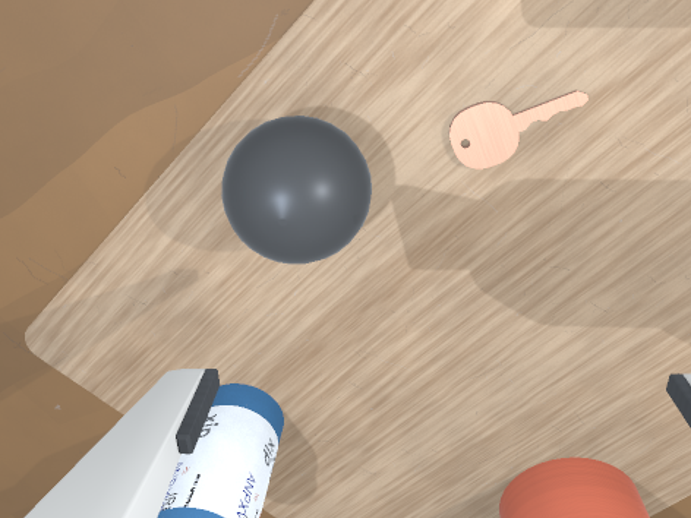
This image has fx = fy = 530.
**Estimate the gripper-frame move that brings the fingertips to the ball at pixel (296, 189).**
0.040 meters left, 0.001 meters up, 0.084 meters forward

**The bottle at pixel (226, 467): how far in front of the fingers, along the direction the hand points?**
0.089 meters

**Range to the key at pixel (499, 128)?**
0.216 meters

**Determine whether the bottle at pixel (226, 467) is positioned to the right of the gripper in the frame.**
no

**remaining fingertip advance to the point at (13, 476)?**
0.143 meters

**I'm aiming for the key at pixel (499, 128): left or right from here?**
right

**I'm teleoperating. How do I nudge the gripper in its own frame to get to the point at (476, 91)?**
0.026 meters right, 0.023 meters up, 0.137 meters forward

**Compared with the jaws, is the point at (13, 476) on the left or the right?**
left

